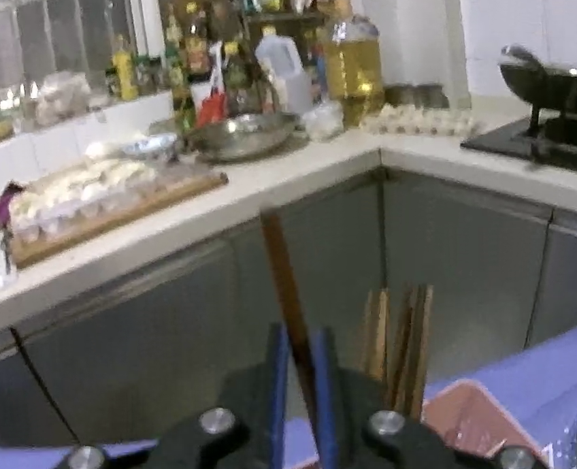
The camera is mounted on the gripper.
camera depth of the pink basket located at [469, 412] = 0.258 m
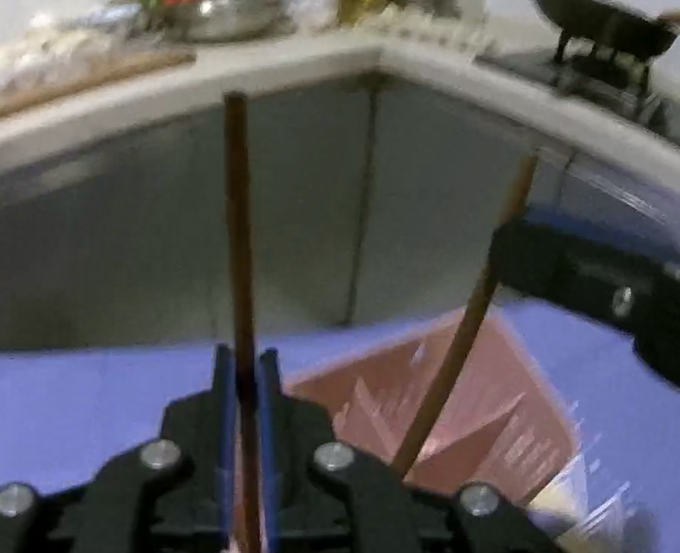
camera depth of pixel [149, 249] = 0.627 m
